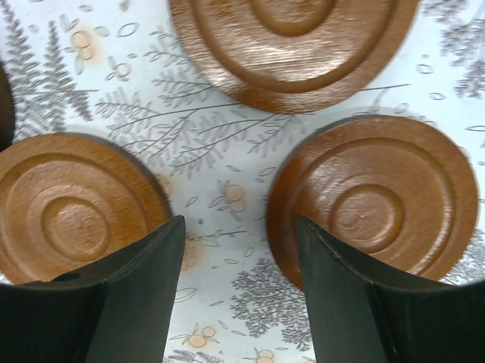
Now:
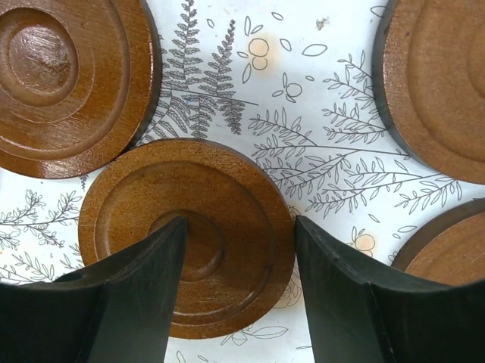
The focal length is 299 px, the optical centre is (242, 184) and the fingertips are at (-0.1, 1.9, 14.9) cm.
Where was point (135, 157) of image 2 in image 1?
[4, 160]
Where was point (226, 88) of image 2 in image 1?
[66, 82]
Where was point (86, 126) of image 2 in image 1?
out of view
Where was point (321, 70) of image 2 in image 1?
[139, 46]
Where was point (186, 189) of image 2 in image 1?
[59, 179]
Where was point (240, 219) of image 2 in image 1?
[111, 195]
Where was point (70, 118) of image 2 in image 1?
out of view
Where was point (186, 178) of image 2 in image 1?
[55, 169]
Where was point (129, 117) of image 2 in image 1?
out of view
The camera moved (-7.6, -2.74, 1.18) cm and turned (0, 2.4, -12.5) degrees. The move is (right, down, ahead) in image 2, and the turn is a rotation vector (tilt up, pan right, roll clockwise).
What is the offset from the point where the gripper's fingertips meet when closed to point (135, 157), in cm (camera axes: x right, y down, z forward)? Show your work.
Match in image 1: (4, 160)
Lens distortion: small
Without the rotation = (4, 160) rotated by (0, -2.4, 12.5) degrees = (-6, 105)
Parallax in x = -6 - 135 = -141 px
Pixels from centre = -6 - 242 = -248 px
Depth = (focal length × move right - pixels from centre × move ahead) / parallax = (299 × (-7.6) - (-248) × 1.18) / (-141) = (-2272.4 - (-292.64)) / (-141) = -1979.76 / (-141) = 14.0 cm
Right of the camera = (x - centre x) × depth / focal length = (135 - 242) × 14.0 / 299 = -5.0 cm
Down from the camera = (y - centre y) × depth / focal length = (157 - 184) × 14.0 / 299 = -1.3 cm
Offset = (right, down, depth) - fingertips = (-5.0, -1.3, 14.0) - (-0.1, 1.9, 14.9) = (-4.9, -3.2, -0.9) cm
Between the fingers? no
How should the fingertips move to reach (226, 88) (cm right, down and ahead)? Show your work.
Match in image 1: (66, 82)
Lens distortion: small
Without the rotation = (66, 82) rotated by (0, -2.4, 12.5) degrees = (76, 42)
Parallax in x = 76 - 226 = -150 px
Pixels from centre = 76 - 242 = -166 px
Depth = (focal length × move right - pixels from centre × move ahead) / parallax = (299 × (-7.6) - (-166) × 1.18) / (-150) = (-2272.4 - (-195.88)) / (-150) = -2076.52 / (-150) = 13.8 cm
Right of the camera = (x - centre x) × depth / focal length = (226 - 242) × 13.8 / 299 = -0.7 cm
Down from the camera = (y - centre y) × depth / focal length = (88 - 184) × 13.8 / 299 = -4.4 cm
Offset = (right, down, depth) - fingertips = (-0.7, -4.4, 13.8) - (-0.1, 1.9, 14.9) = (-0.6, -6.3, -1.1) cm
Between the fingers? no
